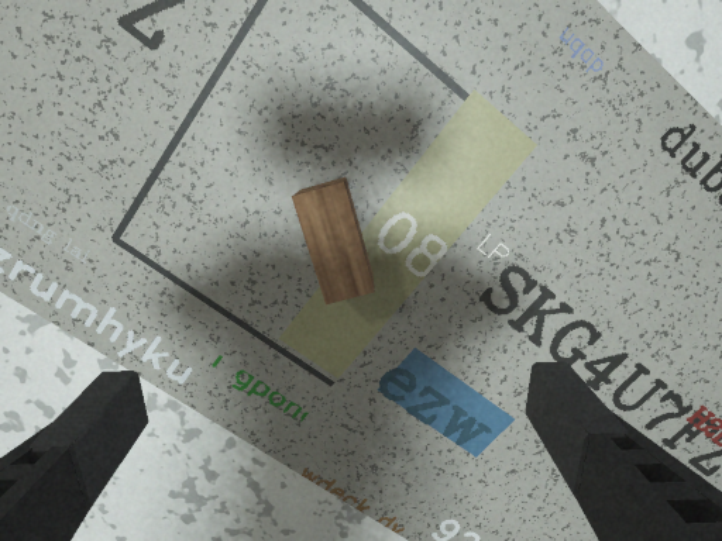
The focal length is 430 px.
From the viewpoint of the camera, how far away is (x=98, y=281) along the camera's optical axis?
7.26 inches

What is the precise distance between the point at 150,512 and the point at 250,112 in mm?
208

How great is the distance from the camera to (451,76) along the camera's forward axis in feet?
0.530

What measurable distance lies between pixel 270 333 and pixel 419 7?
0.143m

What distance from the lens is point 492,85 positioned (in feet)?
0.533

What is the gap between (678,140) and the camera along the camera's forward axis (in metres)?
0.169

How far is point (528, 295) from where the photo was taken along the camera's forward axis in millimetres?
187

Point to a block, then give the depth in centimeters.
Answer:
(334, 240), 15.5 centimeters

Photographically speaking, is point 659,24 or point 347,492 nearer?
point 659,24

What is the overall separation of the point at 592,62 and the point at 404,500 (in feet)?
0.707

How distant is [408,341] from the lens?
0.634 ft

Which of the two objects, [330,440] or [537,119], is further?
[330,440]

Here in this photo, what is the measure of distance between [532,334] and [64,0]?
22.7cm

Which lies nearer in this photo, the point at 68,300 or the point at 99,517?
the point at 68,300

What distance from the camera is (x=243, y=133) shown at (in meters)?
0.167

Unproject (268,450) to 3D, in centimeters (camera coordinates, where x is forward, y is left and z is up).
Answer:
(21.0, 4.5, -8.8)

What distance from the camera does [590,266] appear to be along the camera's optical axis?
7.22 inches

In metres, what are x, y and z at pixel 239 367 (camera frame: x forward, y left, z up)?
(0.197, 0.056, -0.045)
